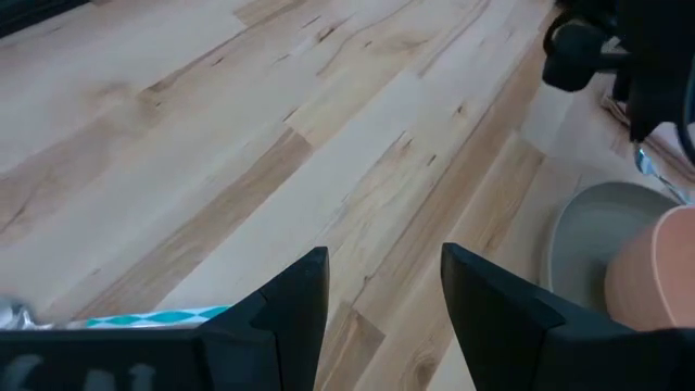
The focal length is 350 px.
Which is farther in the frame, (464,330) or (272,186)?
(272,186)

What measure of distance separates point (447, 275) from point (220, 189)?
0.669 feet

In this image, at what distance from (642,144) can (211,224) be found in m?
0.504

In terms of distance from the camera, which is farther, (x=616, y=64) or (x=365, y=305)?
(x=616, y=64)

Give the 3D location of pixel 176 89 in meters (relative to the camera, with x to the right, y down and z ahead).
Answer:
(-0.141, -0.089, 0.283)

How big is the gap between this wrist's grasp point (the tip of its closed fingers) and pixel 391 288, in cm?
16.5

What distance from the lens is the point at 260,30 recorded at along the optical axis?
33.3cm

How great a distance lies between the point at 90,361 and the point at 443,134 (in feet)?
1.120

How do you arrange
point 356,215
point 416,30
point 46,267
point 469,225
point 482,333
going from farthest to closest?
point 416,30 > point 469,225 > point 356,215 > point 46,267 > point 482,333

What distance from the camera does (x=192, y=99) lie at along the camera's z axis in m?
0.283

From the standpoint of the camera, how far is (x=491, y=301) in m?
0.075

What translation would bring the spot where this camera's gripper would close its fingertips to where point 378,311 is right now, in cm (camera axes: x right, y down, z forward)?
(1.0, 6.2, 14.7)

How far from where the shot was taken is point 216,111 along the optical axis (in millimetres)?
285

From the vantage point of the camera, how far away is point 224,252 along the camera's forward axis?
24.3 cm

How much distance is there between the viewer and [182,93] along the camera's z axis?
0.283 meters

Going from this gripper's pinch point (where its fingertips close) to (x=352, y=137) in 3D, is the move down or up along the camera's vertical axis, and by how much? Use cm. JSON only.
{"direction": "up", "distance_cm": 7.4}

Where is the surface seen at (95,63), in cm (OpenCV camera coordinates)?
(-20.0, -10.6, 27.2)

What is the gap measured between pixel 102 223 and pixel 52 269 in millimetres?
37

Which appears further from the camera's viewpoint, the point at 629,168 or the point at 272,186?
the point at 629,168

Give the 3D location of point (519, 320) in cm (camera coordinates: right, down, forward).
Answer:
(3.1, 2.3, 6.5)

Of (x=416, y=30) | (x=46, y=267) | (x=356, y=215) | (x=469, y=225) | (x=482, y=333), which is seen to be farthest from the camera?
(x=416, y=30)

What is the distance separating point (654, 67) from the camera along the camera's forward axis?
277 mm

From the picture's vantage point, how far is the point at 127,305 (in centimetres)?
21.4

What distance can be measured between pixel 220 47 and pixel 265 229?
0.576ft

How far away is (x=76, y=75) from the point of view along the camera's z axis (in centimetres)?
26.4

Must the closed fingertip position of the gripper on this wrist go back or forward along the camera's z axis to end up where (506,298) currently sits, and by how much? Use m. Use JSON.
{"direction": "back", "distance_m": 0.040}

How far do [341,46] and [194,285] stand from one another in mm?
263
